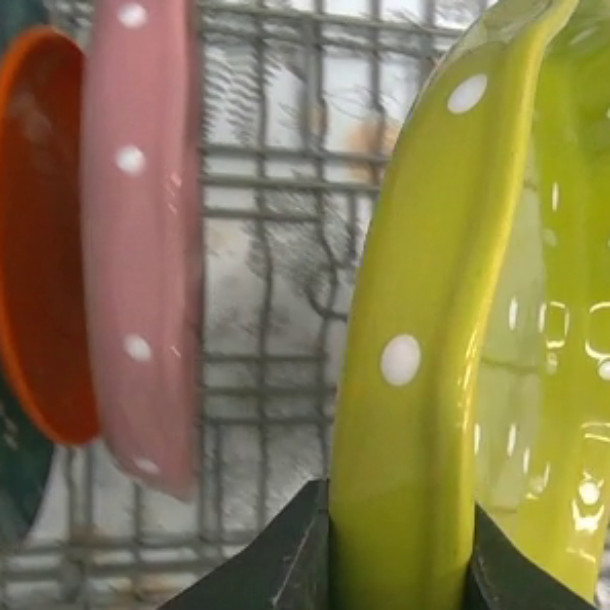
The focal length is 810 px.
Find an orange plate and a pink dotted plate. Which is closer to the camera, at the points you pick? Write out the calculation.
Orange plate: at (27, 150), depth ≈ 25.6 cm
Pink dotted plate: at (140, 233), depth ≈ 19.8 cm
Depths: 19.8 < 25.6
Closer: pink dotted plate
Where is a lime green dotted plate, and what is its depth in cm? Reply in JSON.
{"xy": [442, 372], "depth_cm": 10.5}
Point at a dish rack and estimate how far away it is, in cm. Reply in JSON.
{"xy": [333, 3], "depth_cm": 40.4}
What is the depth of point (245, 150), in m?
0.390
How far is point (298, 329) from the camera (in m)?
0.397
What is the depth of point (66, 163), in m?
0.286
